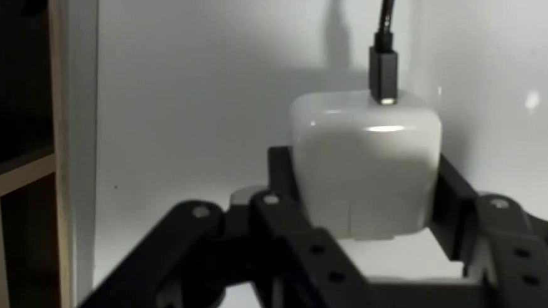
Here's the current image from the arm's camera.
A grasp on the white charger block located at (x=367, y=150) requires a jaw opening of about 4.7 centimetres.
